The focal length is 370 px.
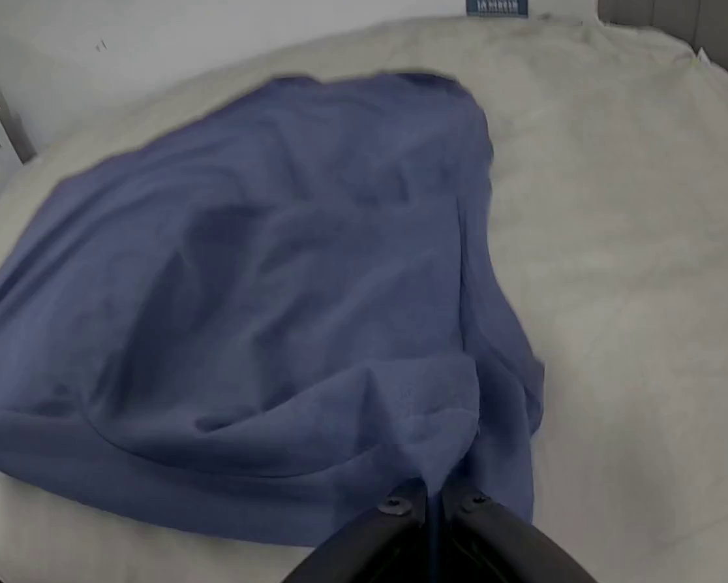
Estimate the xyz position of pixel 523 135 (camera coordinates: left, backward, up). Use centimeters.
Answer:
(-12.1, -26.0, 12.7)

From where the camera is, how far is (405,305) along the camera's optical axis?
0.577 ft

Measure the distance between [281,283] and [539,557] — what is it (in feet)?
0.596

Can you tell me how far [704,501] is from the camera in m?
0.083

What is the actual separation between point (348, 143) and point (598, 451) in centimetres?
26.9

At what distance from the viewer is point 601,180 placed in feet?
0.682

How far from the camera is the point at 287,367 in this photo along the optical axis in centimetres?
17.2

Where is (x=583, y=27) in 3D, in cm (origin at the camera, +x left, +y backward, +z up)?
(-40.7, -53.6, 55.4)

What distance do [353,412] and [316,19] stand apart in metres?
1.140

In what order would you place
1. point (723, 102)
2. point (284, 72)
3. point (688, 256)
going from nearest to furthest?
point (688, 256), point (723, 102), point (284, 72)

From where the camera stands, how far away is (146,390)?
184 millimetres

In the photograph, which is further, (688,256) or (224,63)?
(224,63)

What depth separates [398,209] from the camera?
0.221 m

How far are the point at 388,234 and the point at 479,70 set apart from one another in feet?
1.022

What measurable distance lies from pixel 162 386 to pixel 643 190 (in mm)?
320

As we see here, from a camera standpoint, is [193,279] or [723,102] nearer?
[193,279]

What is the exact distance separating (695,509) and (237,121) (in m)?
0.479

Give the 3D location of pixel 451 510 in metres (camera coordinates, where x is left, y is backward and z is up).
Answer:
(-0.019, -0.076, -0.052)

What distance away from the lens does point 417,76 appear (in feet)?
1.147

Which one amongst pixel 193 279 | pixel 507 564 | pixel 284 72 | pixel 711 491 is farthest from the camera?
pixel 284 72

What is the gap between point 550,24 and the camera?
0.596 metres

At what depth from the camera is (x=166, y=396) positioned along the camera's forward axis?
17.9cm

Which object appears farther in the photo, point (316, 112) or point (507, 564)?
point (316, 112)
